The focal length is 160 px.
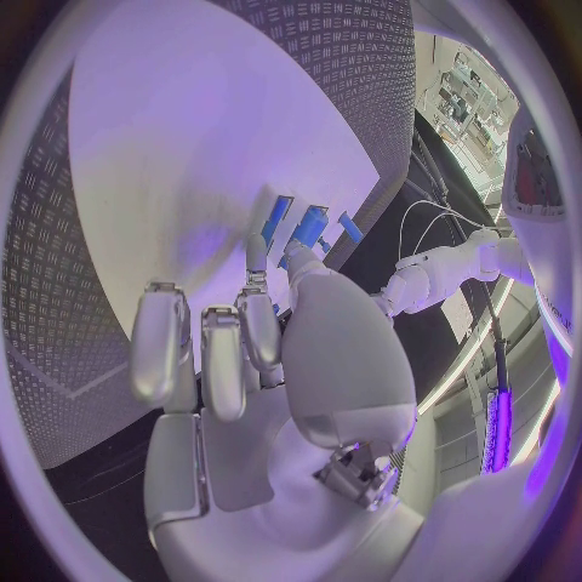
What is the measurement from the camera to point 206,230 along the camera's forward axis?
0.099 m

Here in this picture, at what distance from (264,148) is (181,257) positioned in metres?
0.079

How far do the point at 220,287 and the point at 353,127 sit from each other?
18.5 centimetres

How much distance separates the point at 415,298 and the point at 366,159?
0.273 m

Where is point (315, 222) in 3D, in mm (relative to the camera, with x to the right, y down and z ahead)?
(27, -50, 143)

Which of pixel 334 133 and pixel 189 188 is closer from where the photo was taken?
pixel 189 188

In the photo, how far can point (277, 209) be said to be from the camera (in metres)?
0.113

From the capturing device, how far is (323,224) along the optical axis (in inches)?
5.84

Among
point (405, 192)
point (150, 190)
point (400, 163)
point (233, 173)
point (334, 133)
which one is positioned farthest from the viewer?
point (405, 192)

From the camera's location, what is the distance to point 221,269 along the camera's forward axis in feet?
0.452

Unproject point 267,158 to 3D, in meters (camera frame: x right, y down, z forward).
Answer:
(-0.012, -0.068, 0.092)

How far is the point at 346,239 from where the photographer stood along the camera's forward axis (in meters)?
0.435

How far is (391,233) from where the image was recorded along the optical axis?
30.98 inches

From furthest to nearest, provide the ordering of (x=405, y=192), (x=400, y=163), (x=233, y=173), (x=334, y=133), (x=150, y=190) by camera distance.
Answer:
1. (x=405, y=192)
2. (x=400, y=163)
3. (x=334, y=133)
4. (x=233, y=173)
5. (x=150, y=190)

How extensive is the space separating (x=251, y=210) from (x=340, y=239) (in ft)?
1.050

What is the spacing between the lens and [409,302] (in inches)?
12.16

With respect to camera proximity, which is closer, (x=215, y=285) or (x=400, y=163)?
(x=215, y=285)

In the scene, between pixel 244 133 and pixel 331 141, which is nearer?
pixel 244 133

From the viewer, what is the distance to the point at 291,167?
0.369 ft

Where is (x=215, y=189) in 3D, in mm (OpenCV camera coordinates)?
(-41, -47, 84)

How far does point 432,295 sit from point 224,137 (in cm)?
45.4

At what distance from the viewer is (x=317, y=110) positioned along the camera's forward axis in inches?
3.40

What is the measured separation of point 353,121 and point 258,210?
11.7 cm
